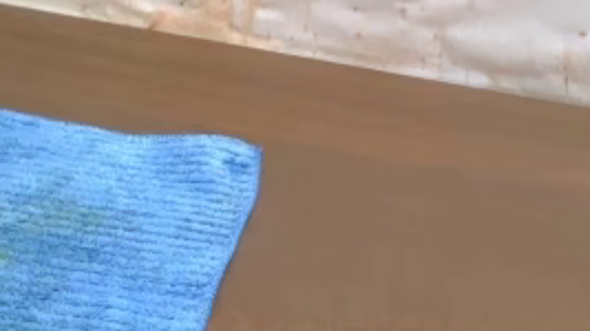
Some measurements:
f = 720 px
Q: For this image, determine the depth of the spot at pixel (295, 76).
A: Roughly 582 millimetres.
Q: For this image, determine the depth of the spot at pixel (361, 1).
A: Roughly 597 millimetres.
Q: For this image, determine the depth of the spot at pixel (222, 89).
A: Roughly 545 millimetres.
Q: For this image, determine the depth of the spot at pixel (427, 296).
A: Roughly 375 millimetres.
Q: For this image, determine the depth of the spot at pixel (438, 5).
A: Roughly 591 millimetres.
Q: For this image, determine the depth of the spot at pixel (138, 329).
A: Roughly 327 millimetres.
